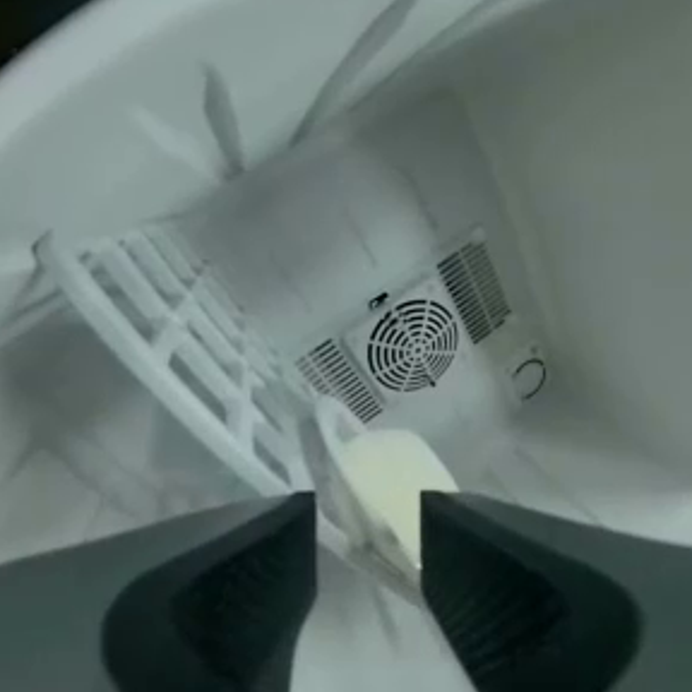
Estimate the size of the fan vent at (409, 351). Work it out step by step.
True size ≈ 7.9 cm
Endpoints: (392, 387), (434, 301)
Size in the image = √((434 − 392)² + (387 − 301)²) = 96 px
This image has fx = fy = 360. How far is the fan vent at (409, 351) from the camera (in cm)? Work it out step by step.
Depth = focal length × true size / size in the image = 360 × 7.9 / 96 = 29.6 cm
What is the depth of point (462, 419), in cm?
34.3
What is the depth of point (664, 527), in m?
0.220
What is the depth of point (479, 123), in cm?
25.0
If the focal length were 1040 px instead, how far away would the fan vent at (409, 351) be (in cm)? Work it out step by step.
Depth = focal length × true size / size in the image = 1040 × 7.9 / 96 = 85.6 cm
